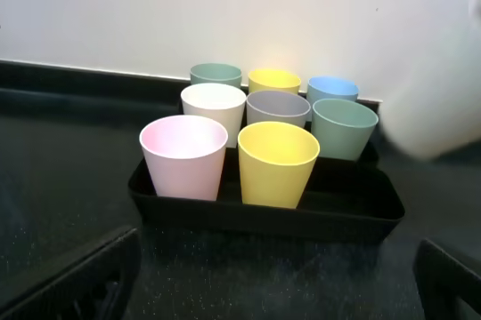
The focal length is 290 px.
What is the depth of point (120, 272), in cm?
9.3
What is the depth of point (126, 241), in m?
0.097
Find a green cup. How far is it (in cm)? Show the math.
Location: (344, 127)
Edges: (312, 126), (371, 133)
Apparent span = sqrt((371 - 312)^2 + (133 - 126)^2) = 59 px
Actual span: about 6.9 cm
Distance = focal length * actual span / apparent span = 290 * 6.9 / 59 = 33.9 cm
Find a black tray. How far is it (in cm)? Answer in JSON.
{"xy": [269, 221], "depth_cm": 27.4}
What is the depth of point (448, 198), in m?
0.371
